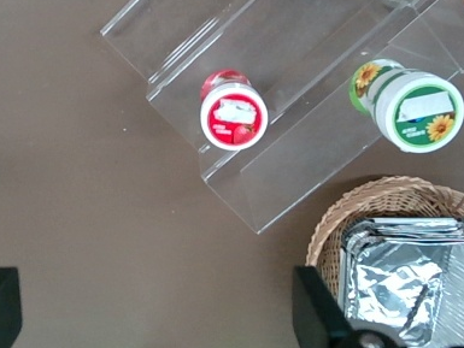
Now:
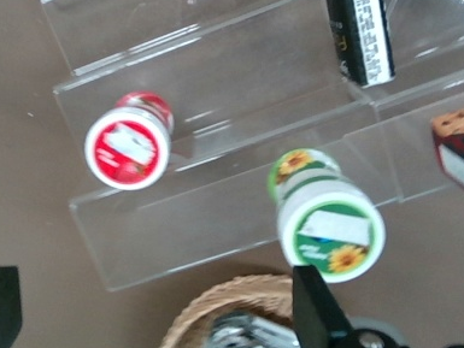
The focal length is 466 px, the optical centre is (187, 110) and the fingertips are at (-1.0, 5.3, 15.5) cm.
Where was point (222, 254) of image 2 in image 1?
[335, 170]
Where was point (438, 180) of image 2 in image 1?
out of view
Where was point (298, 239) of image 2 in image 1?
[398, 126]
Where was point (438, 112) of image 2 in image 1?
out of view
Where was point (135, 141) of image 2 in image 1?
[238, 108]
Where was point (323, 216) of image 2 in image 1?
[410, 102]
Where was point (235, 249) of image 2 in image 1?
[342, 165]
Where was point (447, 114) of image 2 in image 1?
out of view
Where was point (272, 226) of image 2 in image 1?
[370, 129]
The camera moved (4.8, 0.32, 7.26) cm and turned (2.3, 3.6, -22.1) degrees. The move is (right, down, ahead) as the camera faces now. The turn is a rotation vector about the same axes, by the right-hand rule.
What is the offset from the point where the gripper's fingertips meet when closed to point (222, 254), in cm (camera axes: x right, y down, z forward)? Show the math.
Same point in image 1: (335, 170)
Lens distortion: small
With the camera's turn undone = (335, 170) rotated by (-2.3, -3.6, 22.1) degrees = (269, 233)
Shift in x = 269 - 222 = 47 px
Pixels from centre = 269 - 187 = 82 px
Depth = (focal length * move right - pixels from centre * move ahead) / shift = (466 * 4.8 - 82 * 7.26) / 47 = (2236.8 - 595.32) / 47 = 1641.48 / 47 = 34.9 cm
Right of the camera = (x - centre x) * depth / focal length = (222 - 187) * 34.9 / 466 = 2.6 cm
Down from the camera = (y - centre y) * depth / focal length = (254 - 110) * 34.9 / 466 = 10.8 cm
Offset = (right, down, depth) - fingertips = (2.6, 10.8, 34.9) - (-1.0, 5.3, 15.5) = (3.6, 5.5, 19.4) cm
Between the fingers? no
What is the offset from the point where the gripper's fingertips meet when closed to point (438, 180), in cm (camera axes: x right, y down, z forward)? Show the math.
Same point in image 1: out of view, so can't triangulate
Depth: about 33.2 cm
Right of the camera = (x - centre x) * depth / focal length = (438 - 187) * 33.2 / 466 = 17.9 cm
Down from the camera = (y - centre y) * depth / focal length = (180 - 110) * 33.2 / 466 = 5.0 cm
Offset = (right, down, depth) - fingertips = (17.9, 5.0, 33.2) - (-1.0, 5.3, 15.5) = (18.9, -0.3, 17.7) cm
Between the fingers? no
